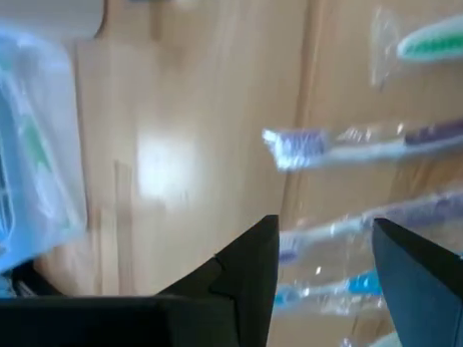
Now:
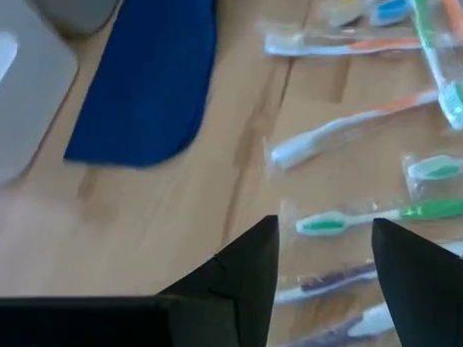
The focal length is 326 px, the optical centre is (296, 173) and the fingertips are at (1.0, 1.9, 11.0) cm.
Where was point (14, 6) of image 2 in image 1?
out of view
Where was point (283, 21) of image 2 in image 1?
out of view
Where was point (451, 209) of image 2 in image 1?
out of view
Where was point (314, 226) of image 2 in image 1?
[427, 46]
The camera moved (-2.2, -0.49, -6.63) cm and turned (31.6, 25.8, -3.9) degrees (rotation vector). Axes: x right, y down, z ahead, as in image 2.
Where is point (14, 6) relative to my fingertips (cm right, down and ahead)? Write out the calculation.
Match in image 1: out of view, so can't triangulate
Depth by eye: about 21.0 cm
Right of the camera: about -18.4 cm
Down from the camera: about -10.9 cm
Offset = (right, down, depth) - fingertips = (-18.4, -10.9, 21.0) - (1.0, 1.9, 11.0) = (-19.4, -12.8, 10.0) cm
Is that point where the fingertips would close? no
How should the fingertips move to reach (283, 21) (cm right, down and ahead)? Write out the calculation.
Match in image 1: out of view, so can't triangulate
Depth by eye: about 26.9 cm
Right of the camera = (x - centre x) * depth / focal length = (283 - 296) * 26.9 / 326 = -1.1 cm
Down from the camera = (y - centre y) * depth / focal length = (21 - 173) * 26.9 / 326 = -12.5 cm
Offset = (right, down, depth) - fingertips = (-1.1, -12.5, 26.9) - (1.0, 1.9, 11.0) = (-2.1, -14.4, 15.9) cm
Is that point where the fingertips would close? no
